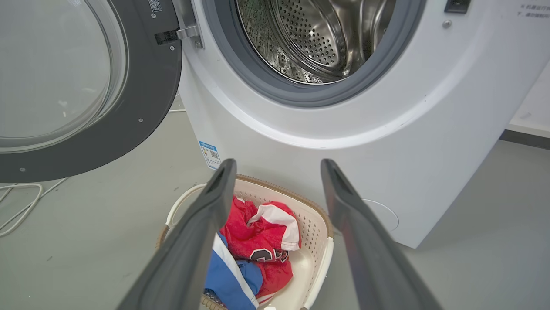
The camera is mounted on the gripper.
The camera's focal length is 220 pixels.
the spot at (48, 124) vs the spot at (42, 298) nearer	spot at (48, 124)
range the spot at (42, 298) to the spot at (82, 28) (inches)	24.0
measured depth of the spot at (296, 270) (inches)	18.6
